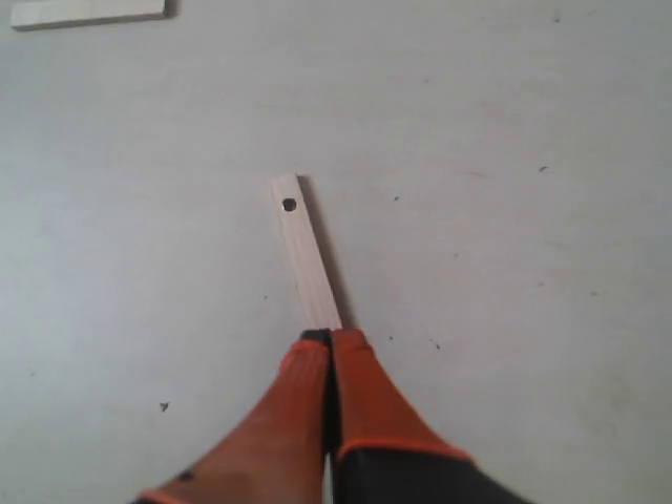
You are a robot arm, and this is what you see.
1. How far forward is the stick seen at (313, 288), measured from the fingertips along where the gripper points? Tell me briefly.
Approx. 149 millimetres.
2. Looking at the image, how far left or right of the fingertips is the stick seen at (313, 288)? Tell me briefly.
Probably 9 millimetres left.
